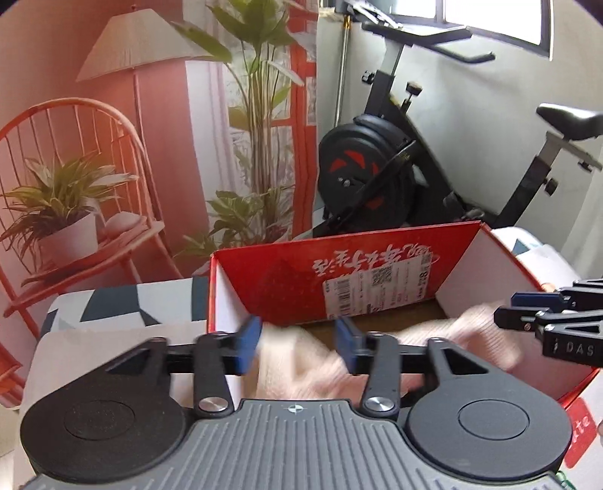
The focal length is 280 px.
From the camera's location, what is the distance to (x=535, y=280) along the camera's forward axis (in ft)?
0.688

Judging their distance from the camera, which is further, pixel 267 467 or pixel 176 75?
pixel 176 75

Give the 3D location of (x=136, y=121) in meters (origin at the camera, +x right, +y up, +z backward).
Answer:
(-0.315, 0.264, -0.447)

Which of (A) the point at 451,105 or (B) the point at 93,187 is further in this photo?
(A) the point at 451,105

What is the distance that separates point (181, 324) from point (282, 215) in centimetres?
57.2

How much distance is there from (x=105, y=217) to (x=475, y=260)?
655mm

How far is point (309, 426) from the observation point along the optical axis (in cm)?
5.3

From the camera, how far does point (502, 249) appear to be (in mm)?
255

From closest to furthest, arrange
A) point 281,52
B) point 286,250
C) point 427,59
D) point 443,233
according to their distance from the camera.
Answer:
point 286,250, point 443,233, point 281,52, point 427,59

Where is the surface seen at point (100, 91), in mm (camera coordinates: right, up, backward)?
(-360, 300, -358)

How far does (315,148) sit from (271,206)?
22.8 centimetres

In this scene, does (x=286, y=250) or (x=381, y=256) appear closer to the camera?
(x=286, y=250)

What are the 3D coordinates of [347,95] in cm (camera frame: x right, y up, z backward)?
(24.2, 75.2, -116.7)

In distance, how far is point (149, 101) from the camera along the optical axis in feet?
1.449

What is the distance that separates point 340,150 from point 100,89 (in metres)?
0.892

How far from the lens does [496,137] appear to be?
31.24 inches

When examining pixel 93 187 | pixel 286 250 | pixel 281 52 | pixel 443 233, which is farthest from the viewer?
pixel 281 52

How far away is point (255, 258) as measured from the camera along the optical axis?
0.842 ft

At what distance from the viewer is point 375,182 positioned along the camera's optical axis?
0.993 metres

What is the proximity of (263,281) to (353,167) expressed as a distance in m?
0.897

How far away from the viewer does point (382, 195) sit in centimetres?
101.6

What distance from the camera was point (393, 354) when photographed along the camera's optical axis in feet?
0.285

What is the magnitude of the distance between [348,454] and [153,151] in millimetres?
611
